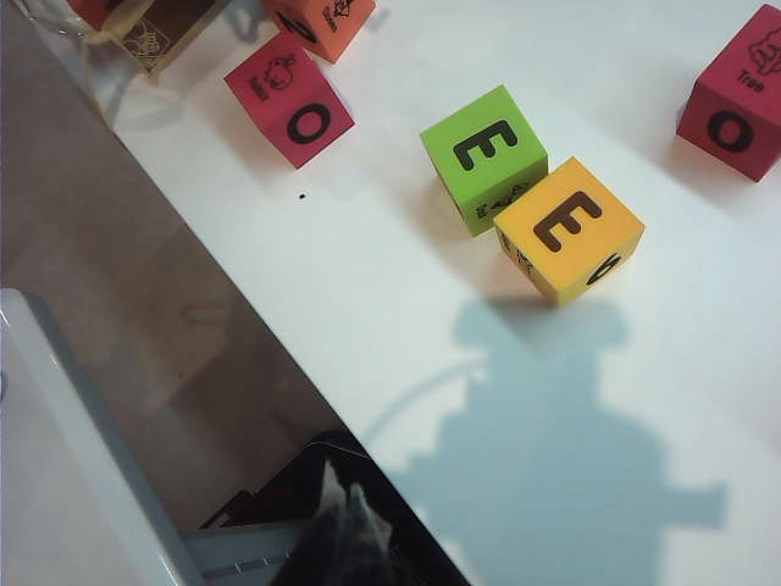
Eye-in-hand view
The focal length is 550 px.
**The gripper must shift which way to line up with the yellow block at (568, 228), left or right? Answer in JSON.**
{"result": "right"}

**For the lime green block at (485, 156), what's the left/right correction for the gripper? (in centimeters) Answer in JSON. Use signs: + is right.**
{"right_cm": 5}

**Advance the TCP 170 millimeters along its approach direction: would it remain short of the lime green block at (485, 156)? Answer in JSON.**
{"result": true}

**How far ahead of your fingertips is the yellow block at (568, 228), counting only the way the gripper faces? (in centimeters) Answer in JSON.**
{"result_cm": 18}

